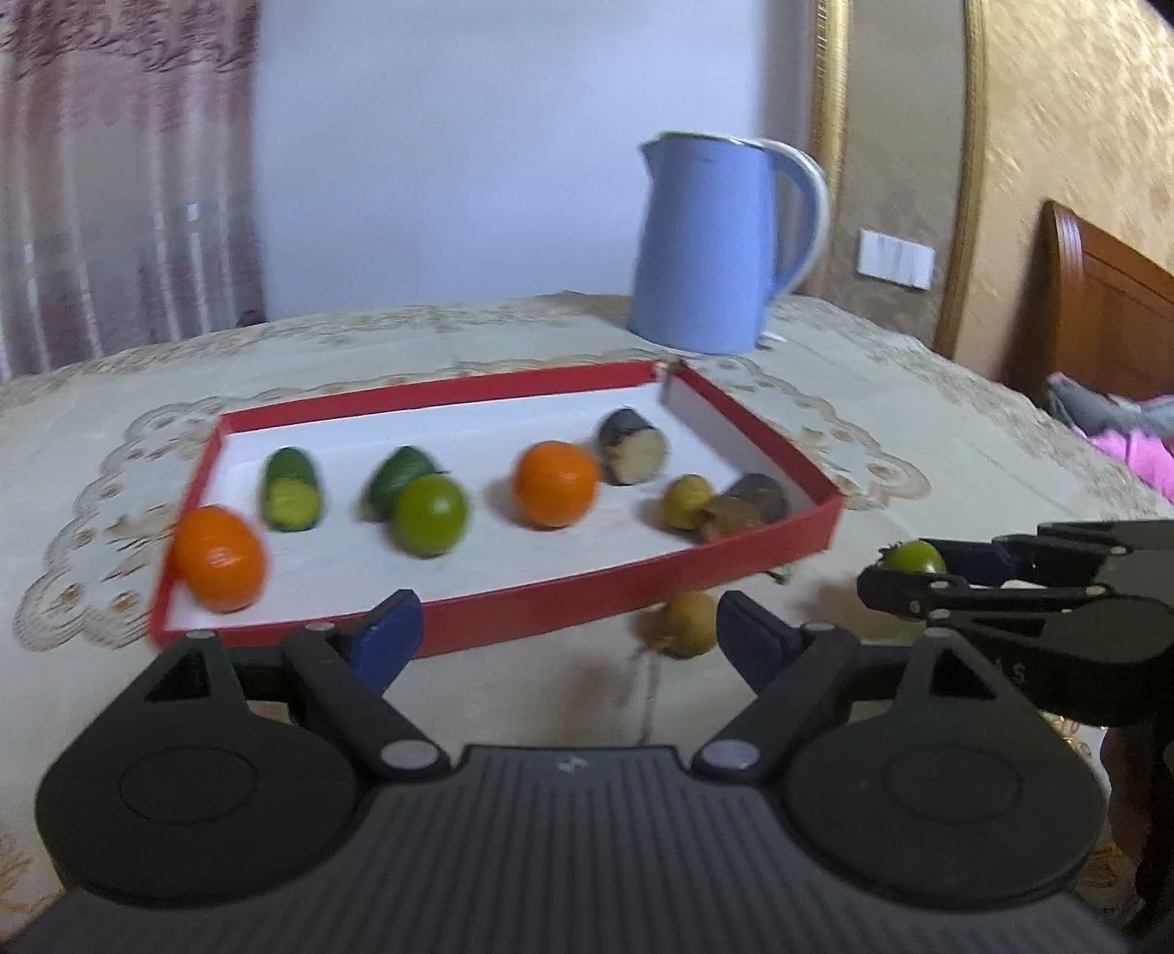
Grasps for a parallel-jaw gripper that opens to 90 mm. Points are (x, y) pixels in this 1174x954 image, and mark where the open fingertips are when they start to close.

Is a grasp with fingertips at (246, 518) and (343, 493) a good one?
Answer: Yes

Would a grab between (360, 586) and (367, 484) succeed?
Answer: No

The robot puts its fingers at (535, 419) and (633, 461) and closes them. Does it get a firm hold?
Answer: No

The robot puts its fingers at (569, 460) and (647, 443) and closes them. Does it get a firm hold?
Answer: Yes

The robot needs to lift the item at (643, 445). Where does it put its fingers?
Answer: [[575, 454], [682, 467]]

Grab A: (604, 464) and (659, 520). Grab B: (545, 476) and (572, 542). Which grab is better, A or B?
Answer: B

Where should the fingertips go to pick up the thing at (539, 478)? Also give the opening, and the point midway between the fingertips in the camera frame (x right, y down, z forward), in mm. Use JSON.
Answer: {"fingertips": [[500, 481], [627, 517]], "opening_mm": 71, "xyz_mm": [-6, 17, 278]}

